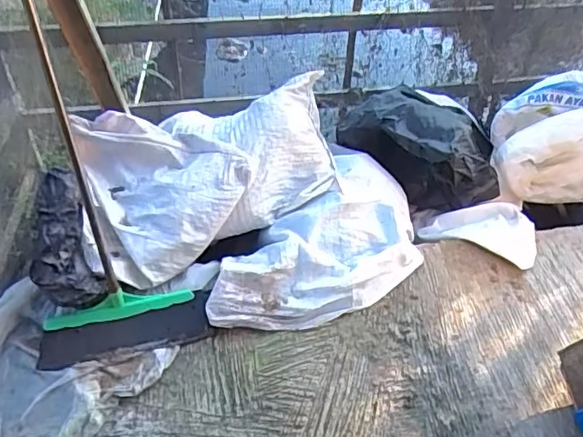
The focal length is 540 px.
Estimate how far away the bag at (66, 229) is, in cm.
133.0
